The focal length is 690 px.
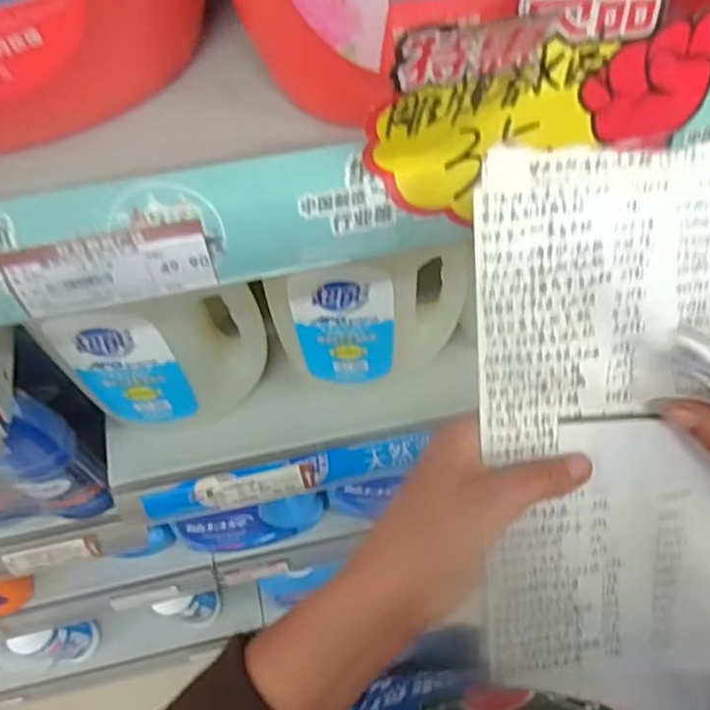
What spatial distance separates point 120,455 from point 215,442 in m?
0.090

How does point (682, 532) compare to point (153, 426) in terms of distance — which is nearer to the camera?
point (682, 532)

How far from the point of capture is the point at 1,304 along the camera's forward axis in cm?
34.5

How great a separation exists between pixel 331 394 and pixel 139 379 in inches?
6.73

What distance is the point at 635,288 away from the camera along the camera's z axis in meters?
0.301

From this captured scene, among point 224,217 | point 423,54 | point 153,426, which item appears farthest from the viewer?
point 153,426

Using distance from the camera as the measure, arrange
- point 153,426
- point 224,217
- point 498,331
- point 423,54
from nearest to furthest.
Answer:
1. point 423,54
2. point 498,331
3. point 224,217
4. point 153,426

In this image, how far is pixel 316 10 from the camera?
0.294m

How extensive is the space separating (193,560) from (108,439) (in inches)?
15.13

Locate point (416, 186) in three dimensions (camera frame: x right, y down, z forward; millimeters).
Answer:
(31, -82, 345)

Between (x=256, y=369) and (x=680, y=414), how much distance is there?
408 mm

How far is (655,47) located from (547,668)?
0.981 ft

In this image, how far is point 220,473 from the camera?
2.075 feet

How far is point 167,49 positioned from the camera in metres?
0.359

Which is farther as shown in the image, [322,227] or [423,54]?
[322,227]

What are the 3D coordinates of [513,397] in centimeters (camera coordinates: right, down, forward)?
(7.3, 2.0, 31.2)

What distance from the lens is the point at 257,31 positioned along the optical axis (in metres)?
0.322

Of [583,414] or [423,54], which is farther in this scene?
[583,414]

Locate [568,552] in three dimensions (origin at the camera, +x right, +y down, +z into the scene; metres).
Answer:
(0.105, 0.097, 0.326)

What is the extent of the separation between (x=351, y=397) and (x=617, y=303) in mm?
364

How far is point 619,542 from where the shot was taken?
1.066 feet

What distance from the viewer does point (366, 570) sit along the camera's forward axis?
0.977 feet

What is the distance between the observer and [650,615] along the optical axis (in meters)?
0.332
